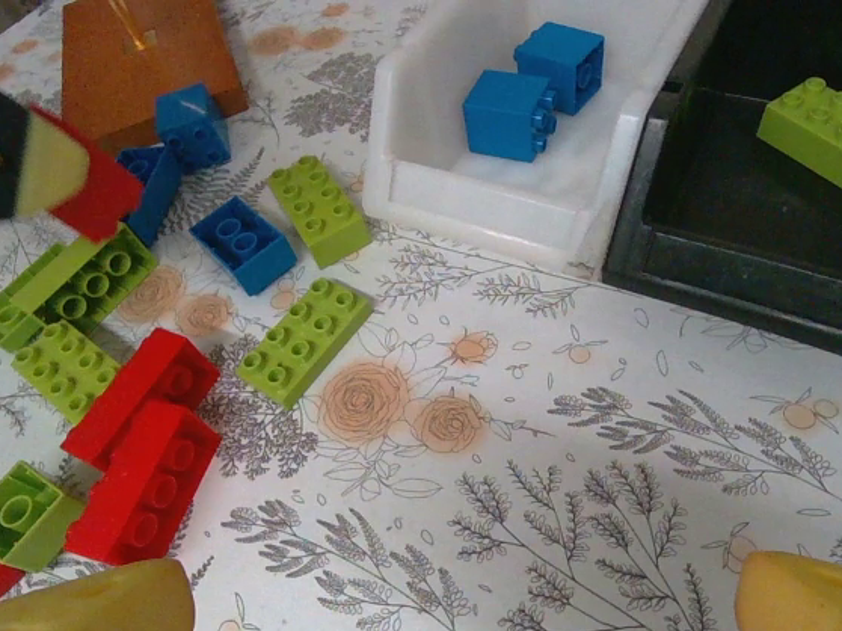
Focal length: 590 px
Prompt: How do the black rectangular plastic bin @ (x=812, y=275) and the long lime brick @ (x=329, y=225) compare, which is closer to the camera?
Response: The black rectangular plastic bin.

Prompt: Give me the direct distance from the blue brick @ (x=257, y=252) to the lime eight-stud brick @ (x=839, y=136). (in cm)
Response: 28.6 cm.

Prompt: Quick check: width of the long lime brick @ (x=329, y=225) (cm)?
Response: 3.1 cm.

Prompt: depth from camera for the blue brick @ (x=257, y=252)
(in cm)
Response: 29.9 cm.

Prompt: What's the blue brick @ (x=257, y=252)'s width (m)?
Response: 0.031 m.

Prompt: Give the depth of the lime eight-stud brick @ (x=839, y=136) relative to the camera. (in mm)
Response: 272 mm.

